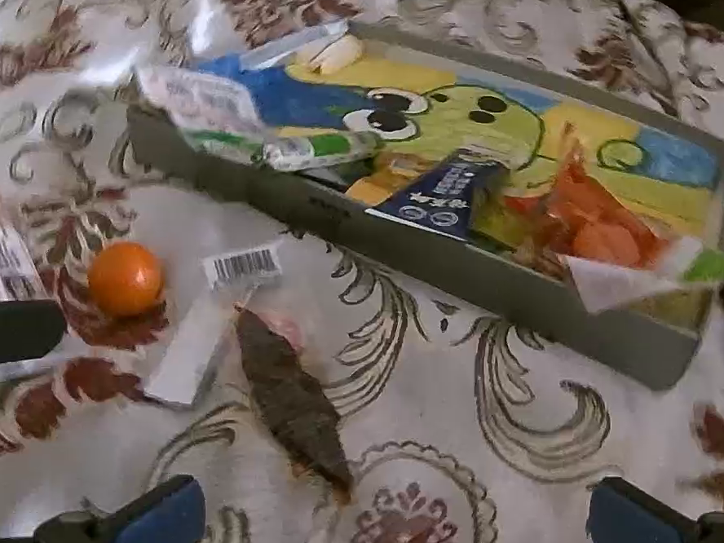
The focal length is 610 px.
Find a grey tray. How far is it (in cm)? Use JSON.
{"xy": [456, 275], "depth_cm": 27.4}
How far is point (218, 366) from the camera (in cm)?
23.9
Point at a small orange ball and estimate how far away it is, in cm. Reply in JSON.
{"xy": [127, 277], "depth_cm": 25.0}
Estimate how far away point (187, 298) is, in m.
0.266
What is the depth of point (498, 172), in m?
0.338
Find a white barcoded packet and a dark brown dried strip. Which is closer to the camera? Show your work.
White barcoded packet: at (211, 324), depth ≈ 25.2 cm
Dark brown dried strip: at (293, 398), depth ≈ 22.7 cm
Compare the depths: 22.7 < 25.2
Answer: dark brown dried strip
